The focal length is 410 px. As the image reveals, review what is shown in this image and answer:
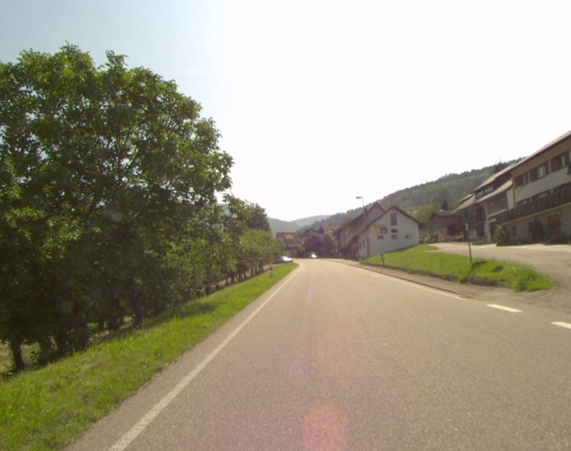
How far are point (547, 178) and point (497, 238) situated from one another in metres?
13.1

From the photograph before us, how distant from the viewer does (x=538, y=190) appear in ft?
126

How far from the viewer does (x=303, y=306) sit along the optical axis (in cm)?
1289

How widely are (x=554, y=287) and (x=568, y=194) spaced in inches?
936

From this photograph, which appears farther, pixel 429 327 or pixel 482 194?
pixel 482 194

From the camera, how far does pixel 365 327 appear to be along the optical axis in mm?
8897

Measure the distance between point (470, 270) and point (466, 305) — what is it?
265 inches

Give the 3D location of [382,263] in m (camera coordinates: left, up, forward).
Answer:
(-9.56, -3.76, 38.87)

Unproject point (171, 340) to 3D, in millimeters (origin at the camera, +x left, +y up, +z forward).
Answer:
(2195, -2273, 8136)

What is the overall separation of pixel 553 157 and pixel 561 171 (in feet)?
5.79

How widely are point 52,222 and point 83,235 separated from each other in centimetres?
72

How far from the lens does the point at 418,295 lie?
14989 mm

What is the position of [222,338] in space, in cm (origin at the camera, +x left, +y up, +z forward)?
(125, -237, 851)

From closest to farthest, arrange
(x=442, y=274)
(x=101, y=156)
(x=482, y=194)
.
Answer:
(x=101, y=156)
(x=442, y=274)
(x=482, y=194)

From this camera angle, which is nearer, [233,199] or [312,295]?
[233,199]

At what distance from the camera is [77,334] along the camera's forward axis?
1092 cm

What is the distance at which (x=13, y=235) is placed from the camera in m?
7.46

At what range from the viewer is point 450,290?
1573cm

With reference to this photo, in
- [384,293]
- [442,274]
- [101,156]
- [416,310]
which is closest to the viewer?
[416,310]

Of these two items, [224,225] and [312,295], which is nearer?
[224,225]

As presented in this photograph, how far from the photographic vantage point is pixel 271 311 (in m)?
12.1

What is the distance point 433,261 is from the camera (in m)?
24.5

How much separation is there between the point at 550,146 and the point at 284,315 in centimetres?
3526
